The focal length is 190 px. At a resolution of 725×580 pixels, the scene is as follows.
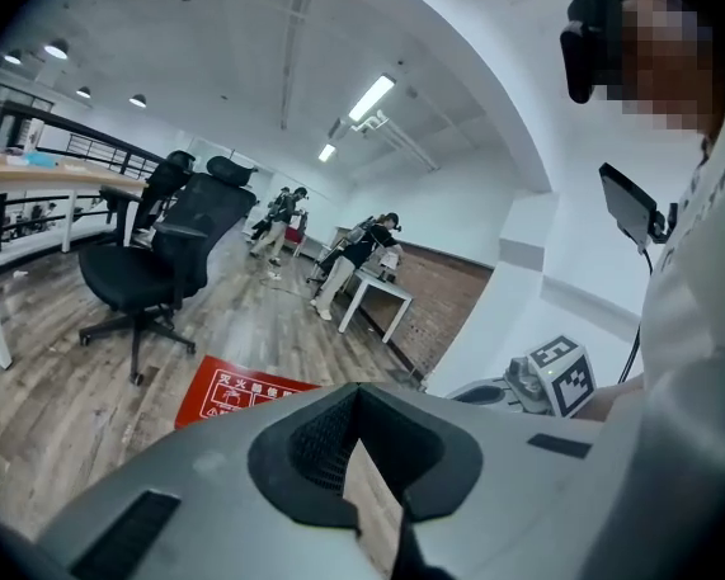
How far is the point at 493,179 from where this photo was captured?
1.877 metres

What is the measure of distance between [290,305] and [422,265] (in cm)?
183.1

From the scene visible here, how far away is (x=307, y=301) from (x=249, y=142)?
17.539 feet

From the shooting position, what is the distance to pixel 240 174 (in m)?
0.897

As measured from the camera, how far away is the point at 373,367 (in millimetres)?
1874

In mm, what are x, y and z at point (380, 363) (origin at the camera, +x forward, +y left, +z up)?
(2012, -196, -802)

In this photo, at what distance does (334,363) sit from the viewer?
1.614m

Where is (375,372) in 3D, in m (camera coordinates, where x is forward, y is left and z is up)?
(1.792, -0.127, -0.807)

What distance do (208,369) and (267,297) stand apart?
1943 millimetres

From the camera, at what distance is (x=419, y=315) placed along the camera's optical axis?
2369 mm

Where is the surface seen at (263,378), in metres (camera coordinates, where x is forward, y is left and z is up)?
(0.425, 0.248, -0.225)

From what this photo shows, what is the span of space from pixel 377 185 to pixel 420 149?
2017 mm

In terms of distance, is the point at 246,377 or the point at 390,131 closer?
the point at 246,377

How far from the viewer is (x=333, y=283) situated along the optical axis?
7.914 feet

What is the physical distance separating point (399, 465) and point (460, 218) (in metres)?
2.586

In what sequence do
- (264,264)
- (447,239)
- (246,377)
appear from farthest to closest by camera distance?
(264,264), (447,239), (246,377)

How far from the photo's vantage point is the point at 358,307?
3.503 metres

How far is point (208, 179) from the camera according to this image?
867 millimetres

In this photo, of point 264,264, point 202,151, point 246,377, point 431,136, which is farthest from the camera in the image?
point 202,151

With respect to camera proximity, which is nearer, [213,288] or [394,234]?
[213,288]

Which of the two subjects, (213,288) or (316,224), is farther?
(316,224)

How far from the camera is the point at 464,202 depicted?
7.134ft

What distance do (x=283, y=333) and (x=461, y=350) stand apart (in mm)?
1610
